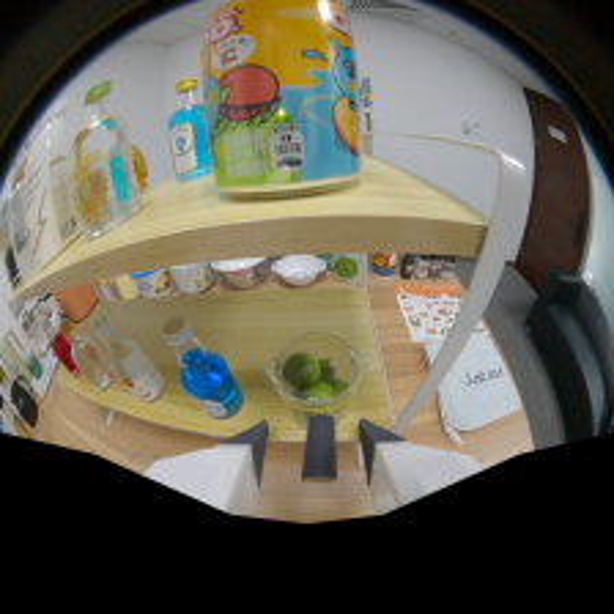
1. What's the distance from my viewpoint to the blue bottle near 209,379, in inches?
6.0in
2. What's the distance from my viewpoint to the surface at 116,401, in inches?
7.4in
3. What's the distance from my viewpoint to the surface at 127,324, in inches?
11.2in
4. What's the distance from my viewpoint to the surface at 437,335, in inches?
17.3in
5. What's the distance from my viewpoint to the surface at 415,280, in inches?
22.8in
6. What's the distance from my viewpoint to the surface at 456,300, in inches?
20.3in
